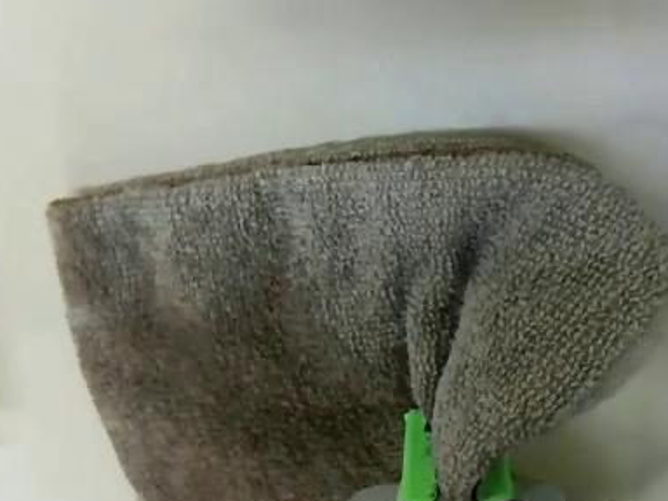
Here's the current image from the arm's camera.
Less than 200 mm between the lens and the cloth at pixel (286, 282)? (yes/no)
yes
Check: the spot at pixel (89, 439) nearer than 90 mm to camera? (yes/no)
no
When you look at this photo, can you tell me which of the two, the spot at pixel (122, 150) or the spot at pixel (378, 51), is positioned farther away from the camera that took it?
spot at pixel (122, 150)
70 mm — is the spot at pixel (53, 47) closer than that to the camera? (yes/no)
no
